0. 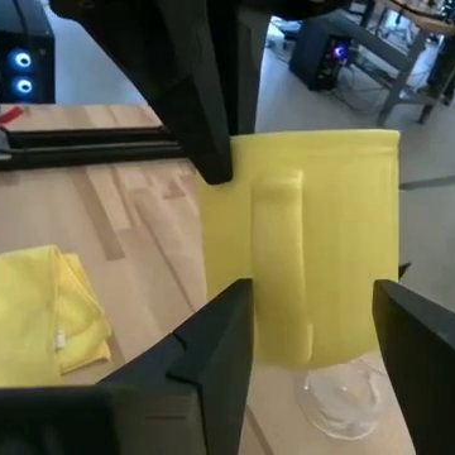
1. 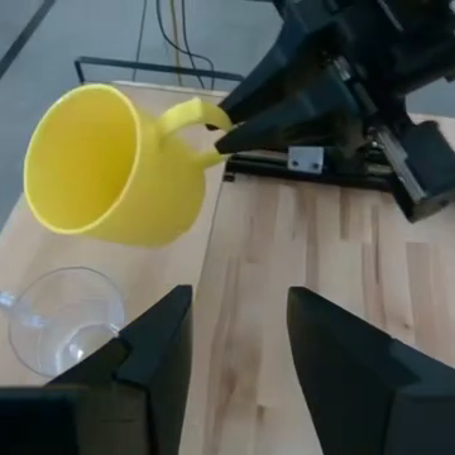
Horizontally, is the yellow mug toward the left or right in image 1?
left
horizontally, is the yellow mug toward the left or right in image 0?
right
